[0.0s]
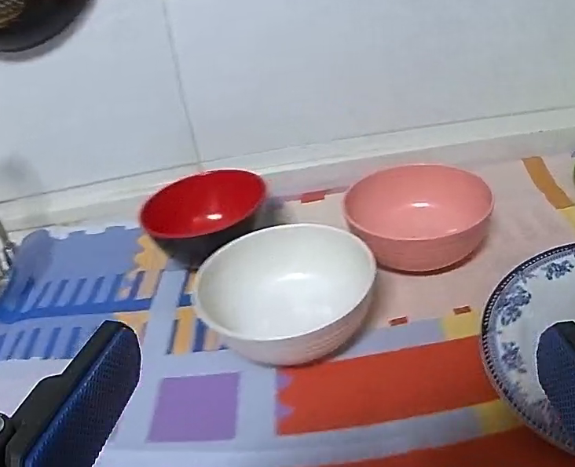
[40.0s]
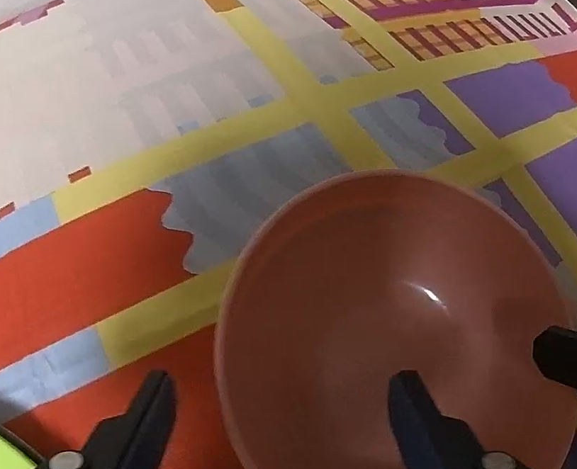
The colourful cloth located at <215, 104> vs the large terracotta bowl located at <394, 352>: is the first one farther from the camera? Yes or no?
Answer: yes
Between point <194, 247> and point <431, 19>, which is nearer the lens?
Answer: point <194, 247>
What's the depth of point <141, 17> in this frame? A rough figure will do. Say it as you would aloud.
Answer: thirty centimetres
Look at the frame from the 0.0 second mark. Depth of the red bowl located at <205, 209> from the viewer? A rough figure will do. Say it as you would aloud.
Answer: forty-seven centimetres
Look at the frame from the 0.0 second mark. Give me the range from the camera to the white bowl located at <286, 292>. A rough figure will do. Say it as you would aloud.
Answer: thirty-eight centimetres
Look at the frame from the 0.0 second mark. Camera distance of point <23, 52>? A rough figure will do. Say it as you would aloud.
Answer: forty-four centimetres
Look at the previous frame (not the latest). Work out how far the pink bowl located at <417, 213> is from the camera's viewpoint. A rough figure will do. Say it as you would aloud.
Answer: forty-three centimetres
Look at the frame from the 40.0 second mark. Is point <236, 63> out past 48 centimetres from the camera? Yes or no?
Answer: no
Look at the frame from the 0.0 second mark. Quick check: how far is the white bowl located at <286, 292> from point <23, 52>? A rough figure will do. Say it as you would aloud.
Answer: thirty-seven centimetres
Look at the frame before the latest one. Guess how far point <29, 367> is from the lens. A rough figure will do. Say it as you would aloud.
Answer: thirty-six centimetres
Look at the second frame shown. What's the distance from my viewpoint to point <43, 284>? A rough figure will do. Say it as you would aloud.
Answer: nineteen centimetres
